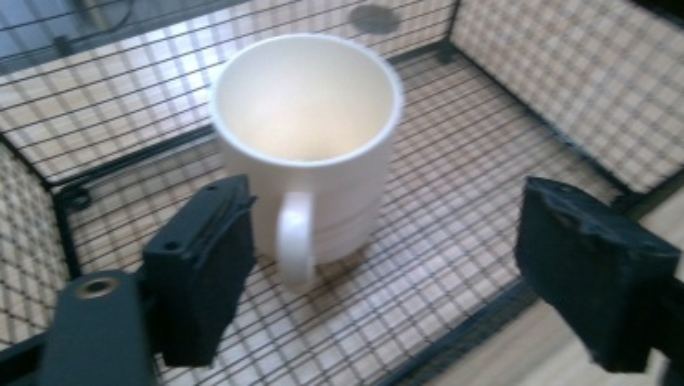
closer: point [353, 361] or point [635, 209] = point [353, 361]
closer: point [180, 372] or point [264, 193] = point [264, 193]
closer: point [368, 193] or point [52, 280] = point [368, 193]
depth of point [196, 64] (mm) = 324
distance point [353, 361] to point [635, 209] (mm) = 196
